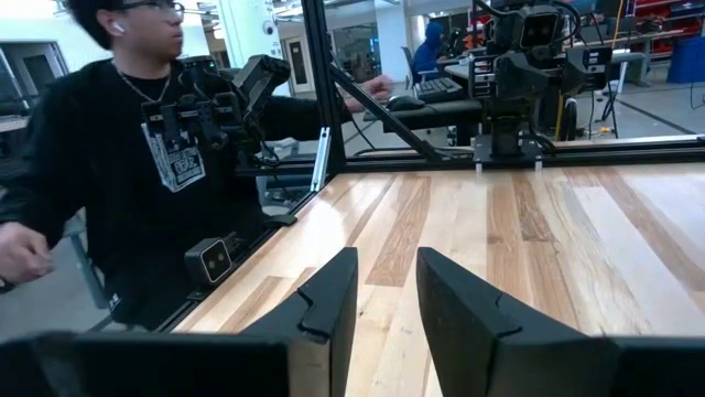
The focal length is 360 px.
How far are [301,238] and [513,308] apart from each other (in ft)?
1.612

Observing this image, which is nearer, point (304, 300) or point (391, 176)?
point (304, 300)

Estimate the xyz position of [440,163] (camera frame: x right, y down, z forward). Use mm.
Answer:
(180, -78, 748)

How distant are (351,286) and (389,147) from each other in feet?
2.950

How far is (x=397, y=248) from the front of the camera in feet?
1.569

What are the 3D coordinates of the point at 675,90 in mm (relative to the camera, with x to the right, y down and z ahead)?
(4375, -1496, 4838)

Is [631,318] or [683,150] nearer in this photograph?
[631,318]

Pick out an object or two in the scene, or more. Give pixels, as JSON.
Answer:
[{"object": "person", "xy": [143, 165]}]

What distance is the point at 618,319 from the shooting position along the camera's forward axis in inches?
12.34

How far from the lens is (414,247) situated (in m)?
0.475

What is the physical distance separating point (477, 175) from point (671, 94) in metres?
5.941

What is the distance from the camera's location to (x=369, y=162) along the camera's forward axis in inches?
32.38

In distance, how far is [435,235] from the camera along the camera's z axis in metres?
0.499

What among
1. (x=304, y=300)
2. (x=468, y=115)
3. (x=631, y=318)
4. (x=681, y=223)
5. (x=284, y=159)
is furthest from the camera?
(x=468, y=115)

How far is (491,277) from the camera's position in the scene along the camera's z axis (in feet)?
1.296

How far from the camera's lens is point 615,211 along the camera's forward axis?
19.36 inches

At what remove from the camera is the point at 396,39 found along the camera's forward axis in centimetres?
464.4

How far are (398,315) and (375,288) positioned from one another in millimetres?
53
